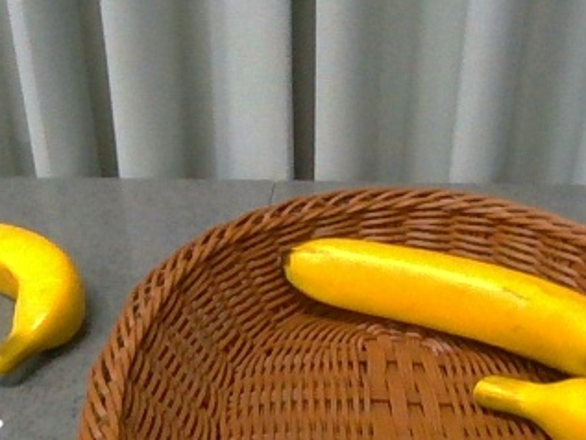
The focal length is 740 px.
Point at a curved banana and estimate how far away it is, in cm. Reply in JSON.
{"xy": [533, 317], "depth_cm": 34.9}
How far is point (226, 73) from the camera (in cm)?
63.2
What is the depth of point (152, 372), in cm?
31.2
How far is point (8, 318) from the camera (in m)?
0.446
